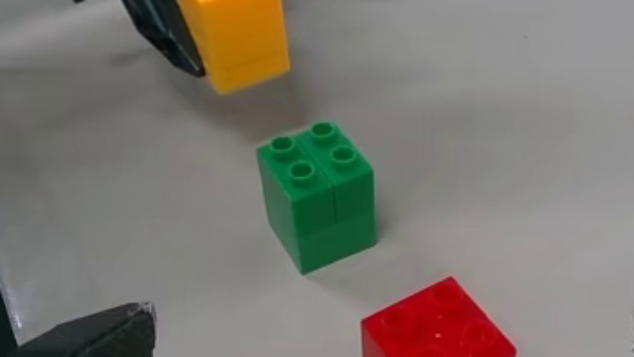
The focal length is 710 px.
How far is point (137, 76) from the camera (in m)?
0.34
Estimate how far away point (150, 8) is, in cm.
27.6
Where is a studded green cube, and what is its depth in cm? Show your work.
Position in the image: (316, 175)
Edges: (298, 133), (343, 257)
Apparent span = √((343 − 298)² + (257 − 133)²) = 132 px
Physical span ≈ 4.6 cm
Distance from the camera = focal length × physical span / apparent span = 710 × 4.6 / 132 = 24.7 cm
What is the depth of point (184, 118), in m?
0.32
